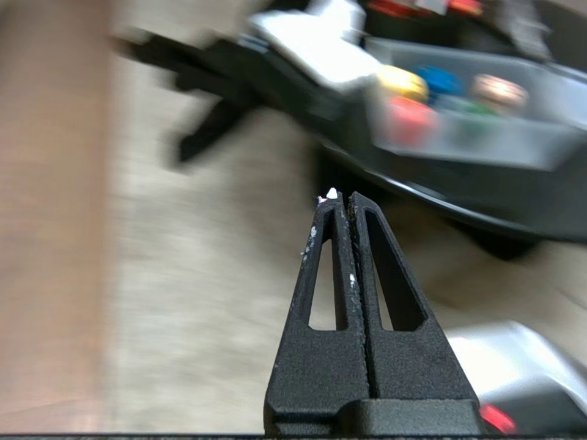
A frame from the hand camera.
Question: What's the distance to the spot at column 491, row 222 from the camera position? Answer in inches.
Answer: The depth is 19.1 inches.

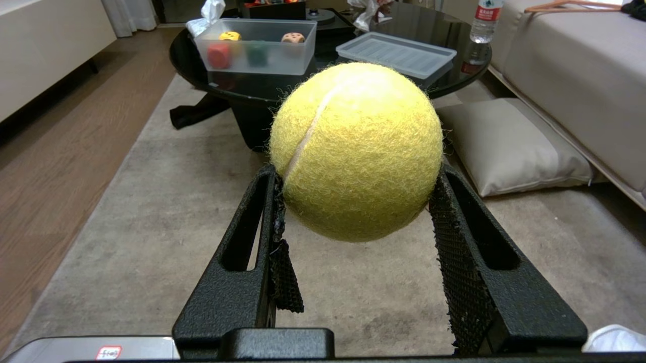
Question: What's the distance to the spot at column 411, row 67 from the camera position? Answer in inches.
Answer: The depth is 31.2 inches.

